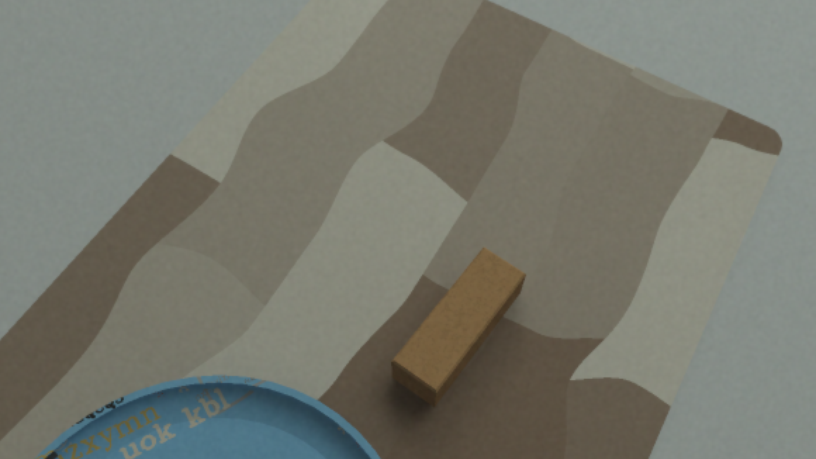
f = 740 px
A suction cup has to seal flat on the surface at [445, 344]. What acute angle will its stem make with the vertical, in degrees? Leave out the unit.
0
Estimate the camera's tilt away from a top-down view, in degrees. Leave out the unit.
30
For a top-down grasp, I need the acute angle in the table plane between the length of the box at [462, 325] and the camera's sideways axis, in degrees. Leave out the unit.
53
